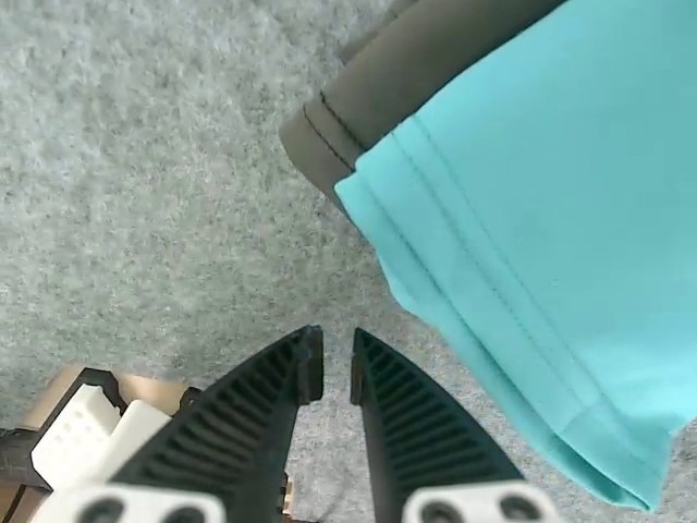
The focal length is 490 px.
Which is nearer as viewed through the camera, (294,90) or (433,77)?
(433,77)

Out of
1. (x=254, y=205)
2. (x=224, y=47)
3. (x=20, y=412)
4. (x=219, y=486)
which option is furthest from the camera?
(x=20, y=412)

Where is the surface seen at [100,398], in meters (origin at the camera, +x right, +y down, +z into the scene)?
(-0.132, 0.069, 0.251)

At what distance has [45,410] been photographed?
263 mm

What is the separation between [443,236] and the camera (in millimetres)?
125

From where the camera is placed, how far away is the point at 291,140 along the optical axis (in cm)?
14.1

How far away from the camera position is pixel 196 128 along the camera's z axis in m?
0.20

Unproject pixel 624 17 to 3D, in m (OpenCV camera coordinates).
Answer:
(0.055, -0.051, 0.103)

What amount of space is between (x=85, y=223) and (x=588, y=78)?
0.20m

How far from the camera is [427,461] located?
0.285 ft

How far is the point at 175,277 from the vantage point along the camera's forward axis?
0.736 ft

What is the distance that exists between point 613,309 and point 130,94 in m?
0.18

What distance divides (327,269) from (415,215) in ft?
0.34

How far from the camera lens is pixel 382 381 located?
0.11 metres

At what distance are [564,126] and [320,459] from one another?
22.3 centimetres

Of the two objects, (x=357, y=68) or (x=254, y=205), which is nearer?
(x=357, y=68)

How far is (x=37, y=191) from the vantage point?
0.21 meters

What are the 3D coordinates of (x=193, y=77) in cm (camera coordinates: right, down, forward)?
(-6.3, -7.0, 18.7)

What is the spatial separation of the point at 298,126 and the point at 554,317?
0.288 feet

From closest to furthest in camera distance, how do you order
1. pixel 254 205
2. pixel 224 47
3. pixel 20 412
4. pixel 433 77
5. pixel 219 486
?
pixel 219 486 → pixel 433 77 → pixel 224 47 → pixel 254 205 → pixel 20 412

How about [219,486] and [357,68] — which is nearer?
[219,486]

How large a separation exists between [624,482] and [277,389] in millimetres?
110

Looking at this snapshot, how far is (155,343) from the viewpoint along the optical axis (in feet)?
0.79
